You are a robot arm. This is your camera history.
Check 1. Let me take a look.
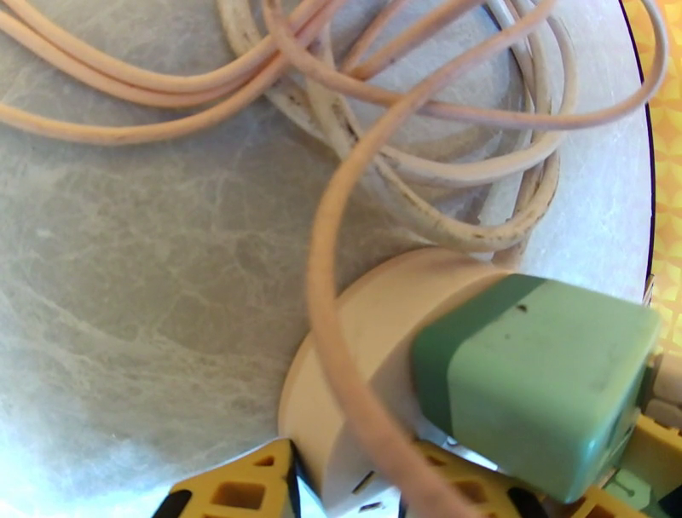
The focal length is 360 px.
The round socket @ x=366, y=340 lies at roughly 0.081 metres from the camera.
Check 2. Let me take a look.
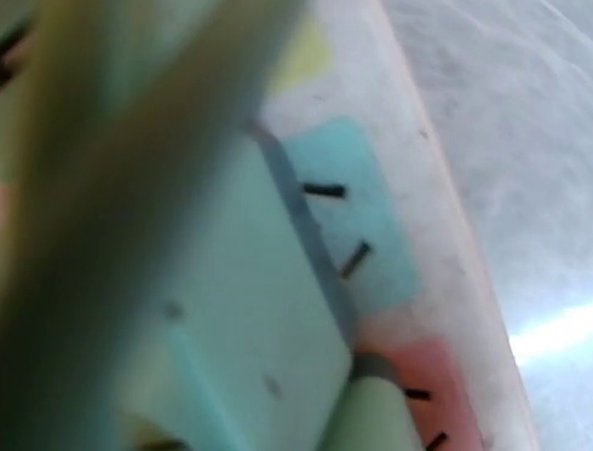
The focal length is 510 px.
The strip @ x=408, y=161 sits 0.086 metres from the camera.
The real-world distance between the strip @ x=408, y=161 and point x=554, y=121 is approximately 0.049 metres.
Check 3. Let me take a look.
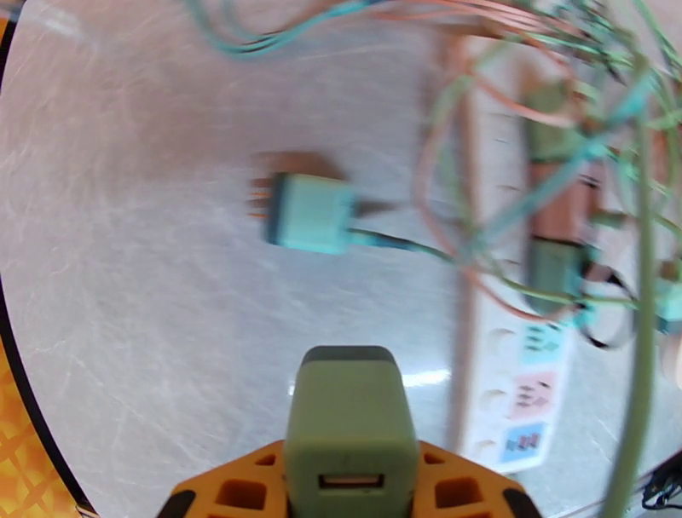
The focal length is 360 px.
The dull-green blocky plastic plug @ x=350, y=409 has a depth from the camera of 0.066 metres.
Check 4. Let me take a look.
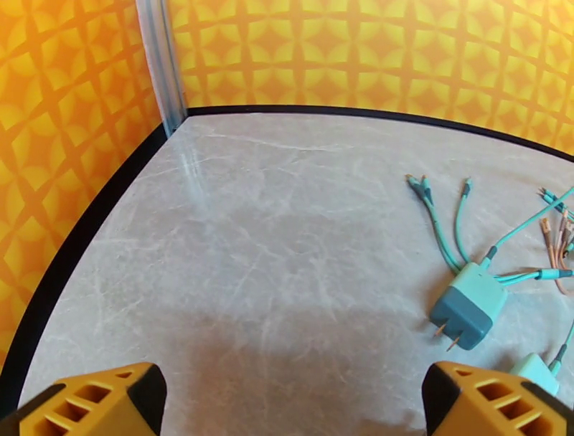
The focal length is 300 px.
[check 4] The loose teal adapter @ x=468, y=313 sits 0.151 metres from the camera.
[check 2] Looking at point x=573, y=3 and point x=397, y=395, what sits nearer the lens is point x=397, y=395.
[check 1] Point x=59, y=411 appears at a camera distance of 0.061 metres.
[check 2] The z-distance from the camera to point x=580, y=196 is 0.110 metres.
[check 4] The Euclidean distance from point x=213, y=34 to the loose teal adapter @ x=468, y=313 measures 0.446 metres.
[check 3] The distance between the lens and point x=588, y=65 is 0.187 metres.
